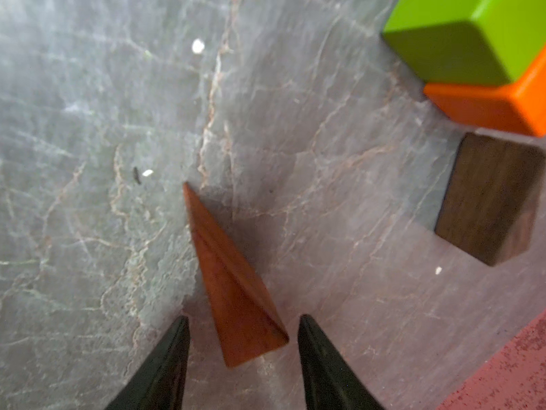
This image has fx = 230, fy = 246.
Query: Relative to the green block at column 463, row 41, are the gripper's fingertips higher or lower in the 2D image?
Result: In the 2D image, the gripper's fingertips appear lower than the green block at column 463, row 41.
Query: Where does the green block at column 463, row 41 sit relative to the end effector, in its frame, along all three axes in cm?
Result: That's 5.9 centimetres to the right, 9.6 centimetres up and 1.0 centimetres forward.
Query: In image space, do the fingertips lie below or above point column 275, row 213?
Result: In the image, the fingertips are below point column 275, row 213.
